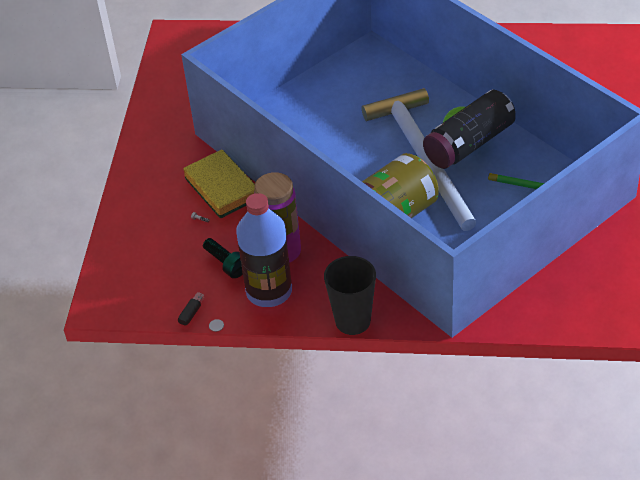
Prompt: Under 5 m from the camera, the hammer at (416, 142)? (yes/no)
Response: yes

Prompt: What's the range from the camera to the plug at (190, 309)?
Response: 1.92 m

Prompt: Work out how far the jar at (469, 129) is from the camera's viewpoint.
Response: 2.01 m

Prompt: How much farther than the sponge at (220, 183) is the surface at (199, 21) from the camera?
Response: 0.33 m

